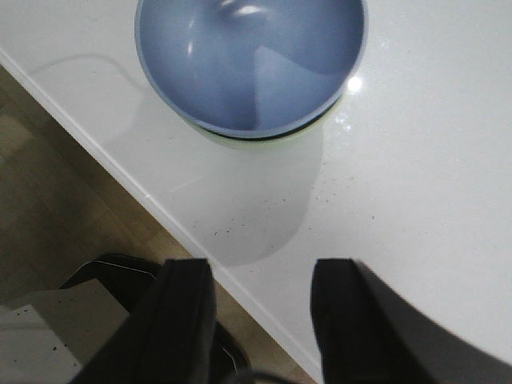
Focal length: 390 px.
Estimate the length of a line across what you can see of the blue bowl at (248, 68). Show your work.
Actual span: about 13.0 cm
Edges: (144, 69), (351, 69)
Span in the image = 351 - 144 = 207 px
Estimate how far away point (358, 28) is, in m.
0.251
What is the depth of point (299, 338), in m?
0.272
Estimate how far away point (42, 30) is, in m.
0.354
